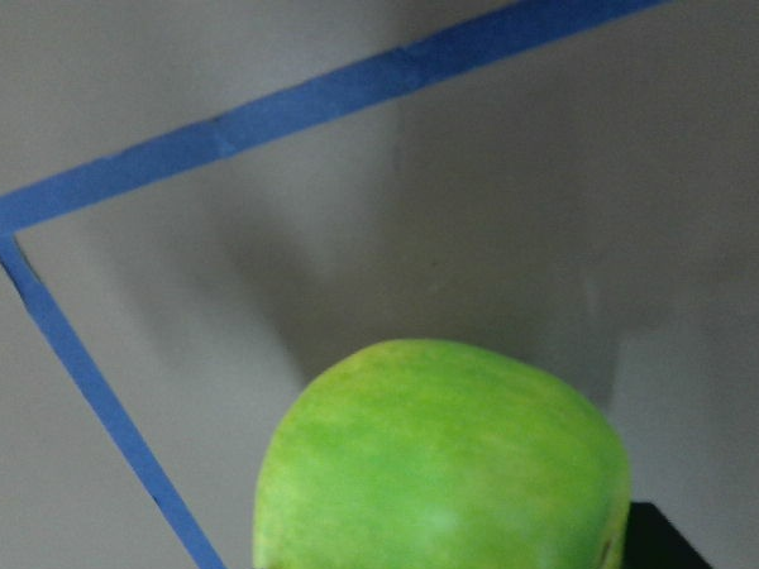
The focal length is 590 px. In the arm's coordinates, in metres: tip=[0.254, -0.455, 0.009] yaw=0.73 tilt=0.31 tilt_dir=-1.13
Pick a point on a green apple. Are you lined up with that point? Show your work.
Green apple: pixel (439, 474)
Going straight down, the gripper lands at: (434, 468)
Gap right in the picture ≈ 0.001 m
Gap up in the picture ≈ 0.038 m
Picture right, in the arm's axes = (cos(yaw), sin(yaw)) = (cos(0.73), sin(0.73)) = (0.745, 0.667)
Picture up, in the arm's axes = (-sin(yaw), cos(yaw)) = (-0.667, 0.745)
Move = gap right × picture right + gap up × picture up = 0.001 × (0.745, 0.667) + 0.038 × (-0.667, 0.745) = (-0.025, 0.029) m
Target = tip + move = (0.254, -0.455) + (-0.025, 0.029) = (0.229, -0.426) m
Distance to move = √((-0.025)² + 0.029²) = 0.038 m
Lined up (within 0.02 m)? 0.038 ≥ 0.02, so no
